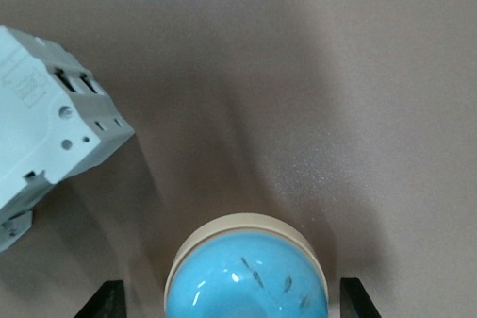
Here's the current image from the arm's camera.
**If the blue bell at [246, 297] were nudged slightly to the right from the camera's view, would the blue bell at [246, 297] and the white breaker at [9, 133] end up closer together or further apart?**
further apart

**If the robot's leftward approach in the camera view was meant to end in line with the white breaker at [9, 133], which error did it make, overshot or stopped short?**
stopped short

